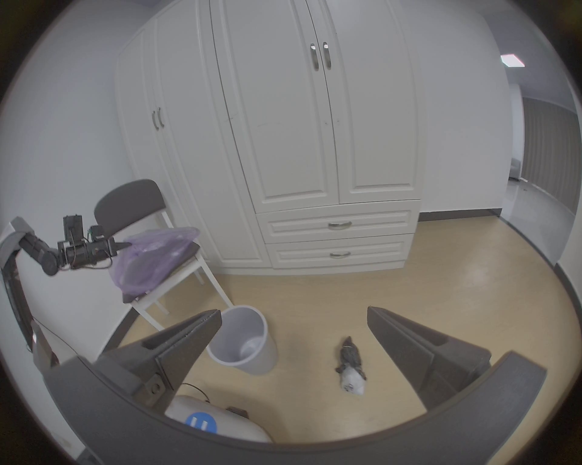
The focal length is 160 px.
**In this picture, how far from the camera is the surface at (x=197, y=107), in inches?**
20.0 in

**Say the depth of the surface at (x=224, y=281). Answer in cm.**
102.8 cm

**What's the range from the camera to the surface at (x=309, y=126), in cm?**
52.3 cm

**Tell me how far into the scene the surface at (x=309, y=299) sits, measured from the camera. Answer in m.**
0.797 m

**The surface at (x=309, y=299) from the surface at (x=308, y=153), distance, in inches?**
27.8 in

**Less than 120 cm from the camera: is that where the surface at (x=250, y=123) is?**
yes

